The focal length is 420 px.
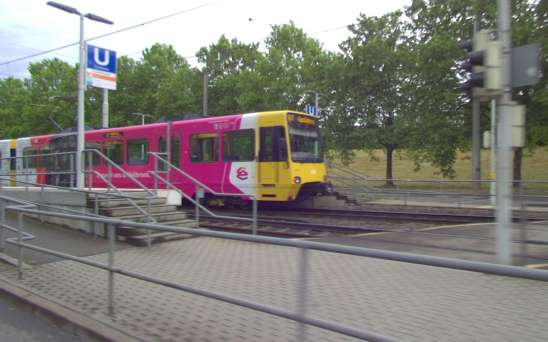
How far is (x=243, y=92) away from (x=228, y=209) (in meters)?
27.4

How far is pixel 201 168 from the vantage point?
52.6 feet

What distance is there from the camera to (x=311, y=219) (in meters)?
13.1

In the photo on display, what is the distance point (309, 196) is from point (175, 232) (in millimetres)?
7756

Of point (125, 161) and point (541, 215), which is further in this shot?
point (125, 161)

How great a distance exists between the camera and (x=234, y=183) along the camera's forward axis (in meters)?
15.1

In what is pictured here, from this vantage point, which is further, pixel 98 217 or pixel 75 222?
pixel 75 222

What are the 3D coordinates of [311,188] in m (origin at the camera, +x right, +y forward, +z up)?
(1.41, 15.52, -0.61)

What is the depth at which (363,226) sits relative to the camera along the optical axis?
457 inches

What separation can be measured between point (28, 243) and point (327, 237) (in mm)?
6180

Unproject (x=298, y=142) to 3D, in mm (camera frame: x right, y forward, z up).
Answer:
(973, 16394, 1086)

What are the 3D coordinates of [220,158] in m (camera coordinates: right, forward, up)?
(-1.95, 15.54, 0.45)

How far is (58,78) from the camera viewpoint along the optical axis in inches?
2485

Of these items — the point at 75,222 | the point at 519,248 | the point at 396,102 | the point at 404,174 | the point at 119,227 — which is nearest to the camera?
the point at 519,248

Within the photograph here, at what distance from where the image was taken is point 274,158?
1418cm

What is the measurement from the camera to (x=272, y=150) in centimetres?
1423

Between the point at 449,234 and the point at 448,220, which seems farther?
the point at 448,220

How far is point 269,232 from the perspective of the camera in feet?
32.5

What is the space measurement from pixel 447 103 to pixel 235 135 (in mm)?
16287

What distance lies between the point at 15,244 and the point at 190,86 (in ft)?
135

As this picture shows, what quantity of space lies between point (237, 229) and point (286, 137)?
361cm

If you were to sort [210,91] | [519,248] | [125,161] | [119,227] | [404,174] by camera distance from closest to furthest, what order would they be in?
[519,248], [119,227], [125,161], [210,91], [404,174]

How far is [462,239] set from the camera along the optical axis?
7.97 metres
